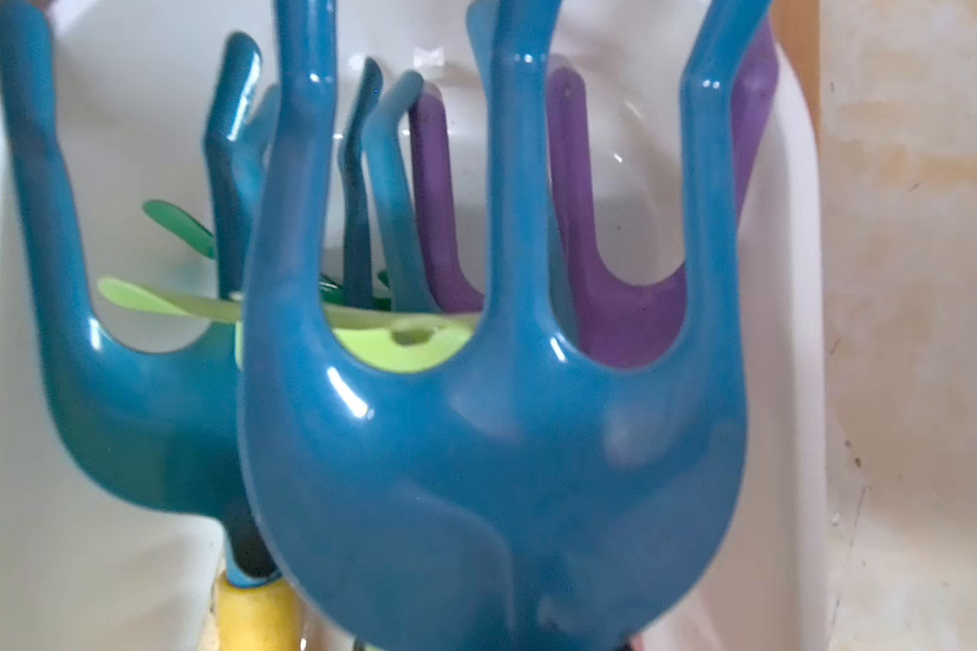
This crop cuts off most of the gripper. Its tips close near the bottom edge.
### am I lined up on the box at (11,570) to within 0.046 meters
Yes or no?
no

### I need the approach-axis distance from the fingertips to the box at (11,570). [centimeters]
1.4

